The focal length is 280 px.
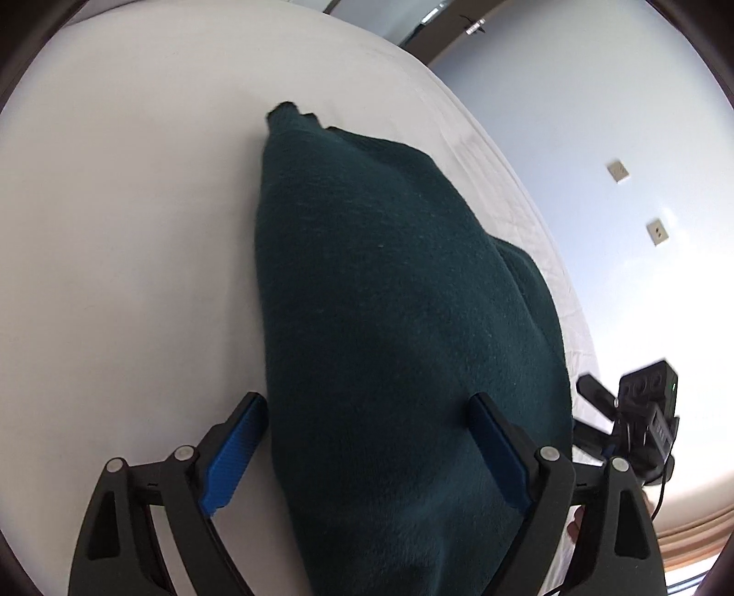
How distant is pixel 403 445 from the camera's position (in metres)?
0.092

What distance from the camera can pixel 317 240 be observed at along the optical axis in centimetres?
10.4

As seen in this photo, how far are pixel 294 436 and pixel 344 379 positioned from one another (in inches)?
1.11

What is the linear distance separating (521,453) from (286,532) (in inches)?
3.69

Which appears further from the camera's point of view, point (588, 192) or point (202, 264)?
point (588, 192)

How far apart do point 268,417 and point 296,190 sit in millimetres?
94

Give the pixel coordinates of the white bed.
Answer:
(129,239)

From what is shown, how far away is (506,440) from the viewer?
0.074 meters

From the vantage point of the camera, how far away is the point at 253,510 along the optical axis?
84mm

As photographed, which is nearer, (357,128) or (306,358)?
(306,358)

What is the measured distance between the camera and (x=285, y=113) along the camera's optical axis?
140 mm

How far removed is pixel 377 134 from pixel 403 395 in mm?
214

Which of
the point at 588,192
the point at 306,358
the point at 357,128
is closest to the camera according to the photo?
the point at 306,358

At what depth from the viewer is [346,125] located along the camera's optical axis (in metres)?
0.186

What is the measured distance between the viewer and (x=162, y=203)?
0.102 meters

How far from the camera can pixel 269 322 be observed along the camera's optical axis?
0.105 meters

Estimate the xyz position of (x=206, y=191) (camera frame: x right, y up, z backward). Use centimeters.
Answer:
(-8.3, 6.4, -11.8)

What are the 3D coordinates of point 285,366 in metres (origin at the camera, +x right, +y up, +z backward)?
(-0.030, -0.018, -0.098)

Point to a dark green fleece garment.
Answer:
[395,321]
